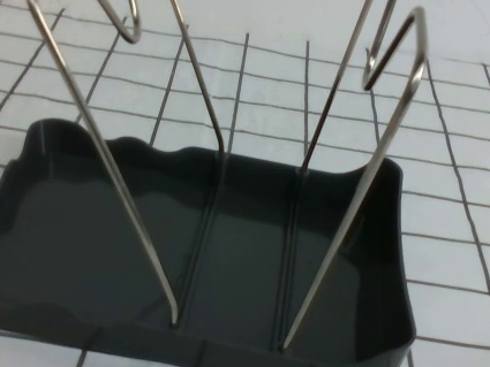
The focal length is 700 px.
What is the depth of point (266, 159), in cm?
46.6
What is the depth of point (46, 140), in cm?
42.1
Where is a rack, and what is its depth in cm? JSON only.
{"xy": [122, 246], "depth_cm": 38.2}
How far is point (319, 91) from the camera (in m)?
0.54
